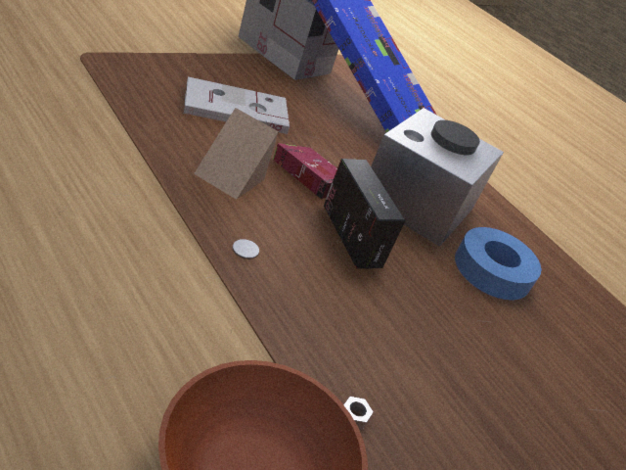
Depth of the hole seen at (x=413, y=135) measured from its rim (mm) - 5 mm
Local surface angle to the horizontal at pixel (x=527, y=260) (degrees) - 0 degrees
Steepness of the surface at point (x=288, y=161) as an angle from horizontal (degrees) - 90 degrees
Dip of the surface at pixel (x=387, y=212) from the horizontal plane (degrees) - 0 degrees
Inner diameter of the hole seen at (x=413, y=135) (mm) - 18 mm
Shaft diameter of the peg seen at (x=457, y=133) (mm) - 41 mm
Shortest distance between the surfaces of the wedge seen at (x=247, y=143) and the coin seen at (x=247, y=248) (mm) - 50 mm
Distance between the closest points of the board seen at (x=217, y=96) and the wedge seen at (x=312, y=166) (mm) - 26 mm
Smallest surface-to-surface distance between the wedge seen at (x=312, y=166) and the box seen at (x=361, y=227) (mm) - 10 mm
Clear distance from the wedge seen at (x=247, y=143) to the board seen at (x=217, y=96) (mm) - 58 mm
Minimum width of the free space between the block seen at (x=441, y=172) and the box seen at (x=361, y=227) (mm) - 22 mm
